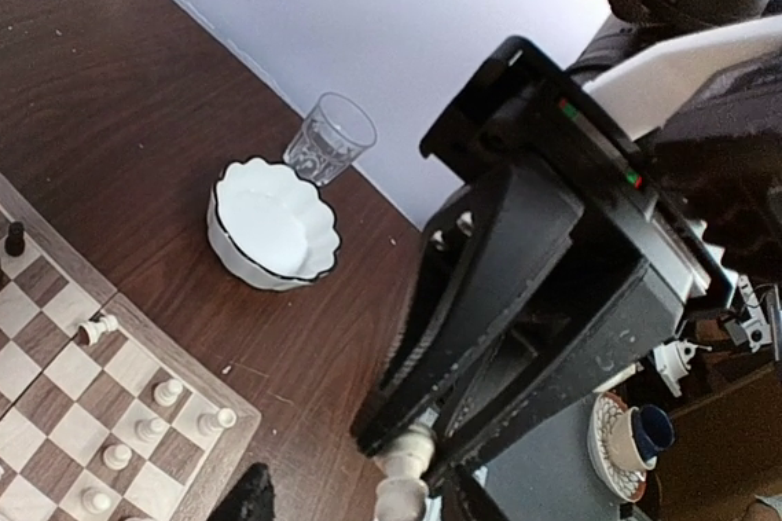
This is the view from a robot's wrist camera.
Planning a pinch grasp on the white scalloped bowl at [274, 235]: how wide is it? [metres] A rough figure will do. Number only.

0.13

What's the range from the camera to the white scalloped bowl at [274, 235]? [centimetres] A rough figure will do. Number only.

46

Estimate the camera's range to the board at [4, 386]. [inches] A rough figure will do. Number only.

9

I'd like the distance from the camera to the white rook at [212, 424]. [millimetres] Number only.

286

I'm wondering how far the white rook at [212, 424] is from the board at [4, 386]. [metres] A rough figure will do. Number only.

0.14

